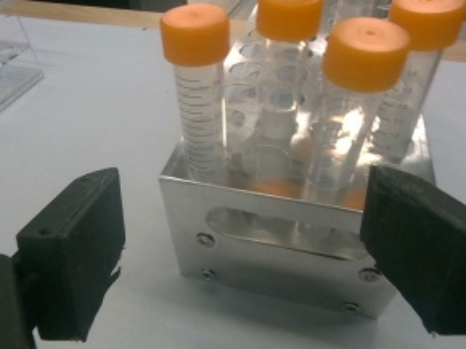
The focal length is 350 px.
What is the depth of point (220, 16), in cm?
10.1
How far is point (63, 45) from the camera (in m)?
0.38
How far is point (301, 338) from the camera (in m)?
0.16
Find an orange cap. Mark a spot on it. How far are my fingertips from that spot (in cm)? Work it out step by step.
Where the fingertips would meet: pixel (245, 213), depth ~ 11.2 cm
Orange cap: pixel (193, 24), depth ~ 9.8 cm
Ahead = object depth - fingertip depth = 9.8 - 11.2 = -1.4 cm
Right of the fingertips ~ -1.6 cm
Down from the fingertips ~ -5.4 cm
Distance = sqrt(ahead**2 + right**2 + down**2) = sqrt((-1.4)**2 + (-1.6)**2 + (-5.4)**2) = 5.8 cm
